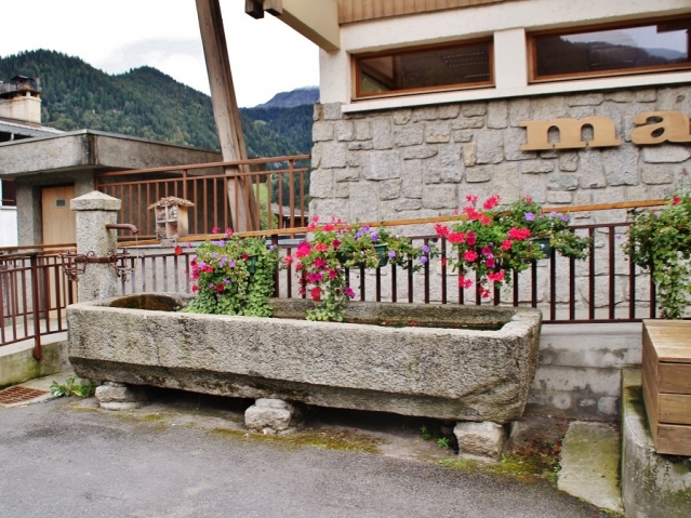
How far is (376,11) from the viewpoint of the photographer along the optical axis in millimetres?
6625

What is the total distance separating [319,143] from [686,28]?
3.63m

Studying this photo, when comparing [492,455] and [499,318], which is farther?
[499,318]

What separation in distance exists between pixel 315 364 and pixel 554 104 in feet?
12.2

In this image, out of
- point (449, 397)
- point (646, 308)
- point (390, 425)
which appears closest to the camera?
point (449, 397)

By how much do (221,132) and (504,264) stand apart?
5275mm

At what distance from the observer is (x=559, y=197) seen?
6.10 meters

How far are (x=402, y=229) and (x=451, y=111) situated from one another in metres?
1.28

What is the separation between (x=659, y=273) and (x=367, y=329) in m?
1.72

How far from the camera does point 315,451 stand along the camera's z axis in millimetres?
3799

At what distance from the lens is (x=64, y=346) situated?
5977 millimetres

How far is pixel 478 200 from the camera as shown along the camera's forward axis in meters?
6.32

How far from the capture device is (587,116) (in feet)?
19.6

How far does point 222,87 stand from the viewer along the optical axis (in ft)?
27.0

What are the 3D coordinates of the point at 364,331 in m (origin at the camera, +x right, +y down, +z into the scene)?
(0.11, 0.42, 3.72)

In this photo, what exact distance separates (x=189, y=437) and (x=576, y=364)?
102 inches

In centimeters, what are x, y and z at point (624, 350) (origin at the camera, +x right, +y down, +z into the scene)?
(182, 60, 420)

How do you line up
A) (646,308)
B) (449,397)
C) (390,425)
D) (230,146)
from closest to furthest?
(449,397), (390,425), (646,308), (230,146)

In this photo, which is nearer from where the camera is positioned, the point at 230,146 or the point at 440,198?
the point at 440,198

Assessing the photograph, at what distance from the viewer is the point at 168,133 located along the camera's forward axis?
20.4m

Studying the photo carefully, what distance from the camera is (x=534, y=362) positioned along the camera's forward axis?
3888 mm

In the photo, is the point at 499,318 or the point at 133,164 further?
the point at 133,164

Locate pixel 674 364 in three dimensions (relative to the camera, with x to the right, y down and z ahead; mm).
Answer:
(1400, 452, 2740)
